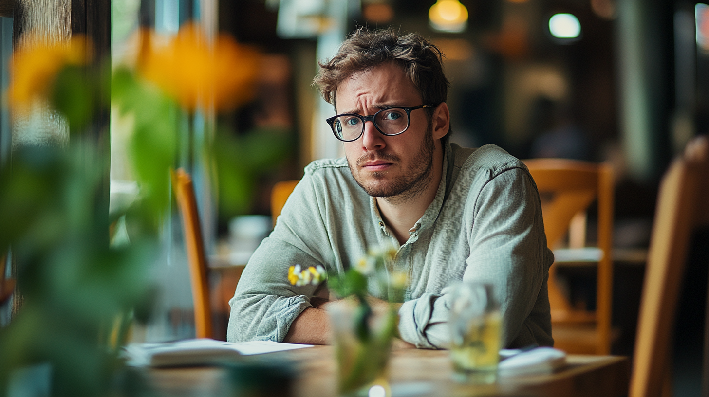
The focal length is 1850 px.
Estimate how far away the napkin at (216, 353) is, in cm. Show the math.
Endpoints: (124, 357), (312, 345)
Physical span ≈ 22.9 cm
Span in pixels = √((312 − 124)² + (357 − 345)²) = 188 px
Depth = focal length × physical span ÷ span in pixels = 1850 × 22.9 ÷ 188 = 225.3 cm
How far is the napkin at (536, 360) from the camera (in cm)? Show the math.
Endpoints: (498, 363), (565, 359)
Physical span ≈ 8.1 cm
Span in pixels = √((565 − 498)² + (363 − 359)²) = 67 px
Depth = focal length × physical span ÷ span in pixels = 1850 × 8.1 ÷ 67 = 223.7 cm
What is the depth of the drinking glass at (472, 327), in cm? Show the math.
Endpoints: (475, 282), (475, 383)
Physical span ≈ 11.9 cm
Span in pixels = 383 − 282 = 101 px
Depth = focal length × physical span ÷ span in pixels = 1850 × 11.9 ÷ 101 = 218.0 cm
